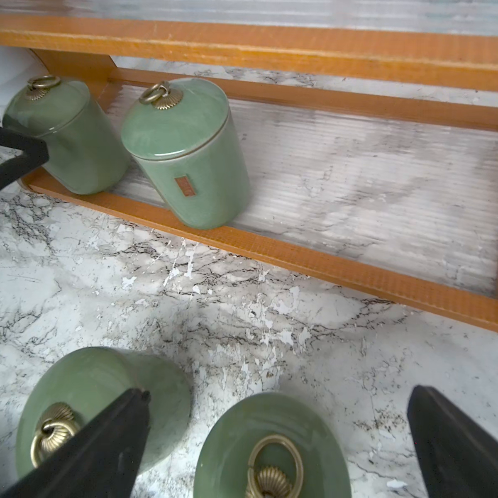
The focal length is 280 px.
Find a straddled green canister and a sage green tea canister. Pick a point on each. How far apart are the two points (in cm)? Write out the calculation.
Straddled green canister: pixel (52, 111), depth ≈ 22.2 cm
Sage green tea canister: pixel (179, 137), depth ≈ 18.0 cm
Difference across the image ≈ 12.1 cm
Depth difference = 22.2 − 18.0 = 4.2 cm
Straight-line distance = √(difference across the image² + depth difference²) = √(12.1² + 4.2²) = 12.8 cm
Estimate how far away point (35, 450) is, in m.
0.14
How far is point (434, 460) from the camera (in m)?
0.09
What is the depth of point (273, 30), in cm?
12.8
